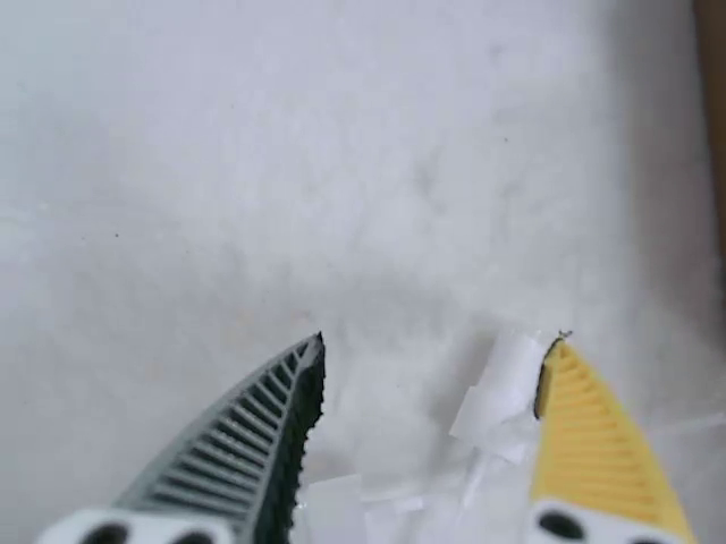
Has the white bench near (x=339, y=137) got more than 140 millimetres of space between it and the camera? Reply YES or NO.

YES.

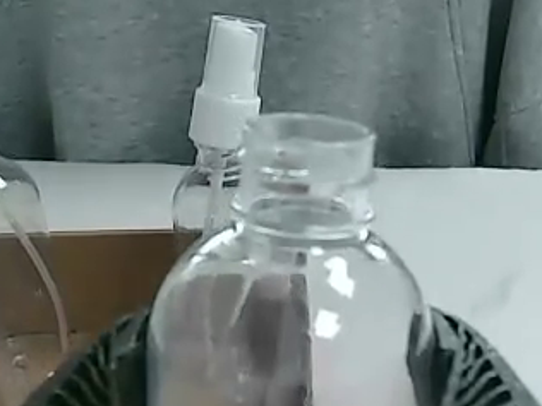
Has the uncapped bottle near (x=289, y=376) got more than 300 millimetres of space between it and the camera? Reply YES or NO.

NO.

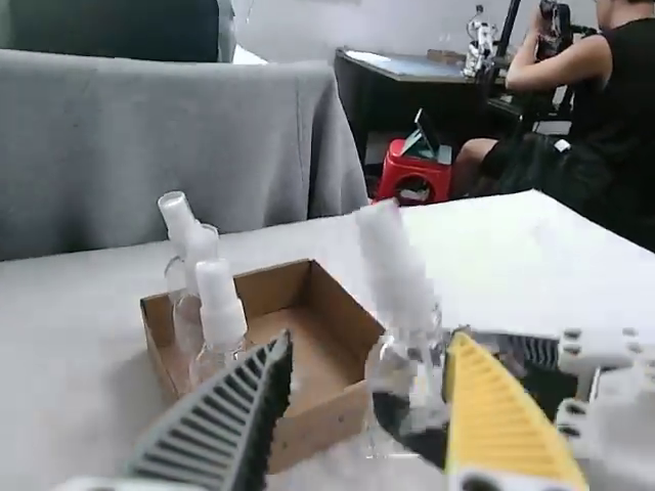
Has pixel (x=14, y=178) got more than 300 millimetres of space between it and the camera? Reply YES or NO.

YES.

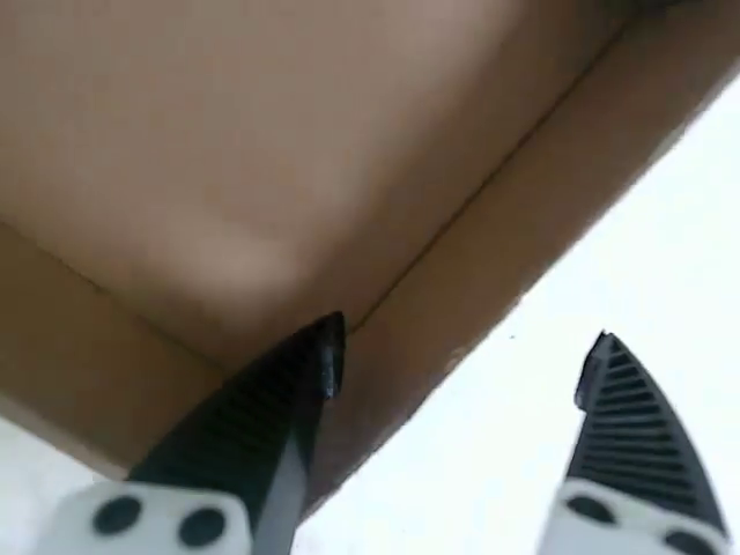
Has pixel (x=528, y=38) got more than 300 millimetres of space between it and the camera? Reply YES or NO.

NO.

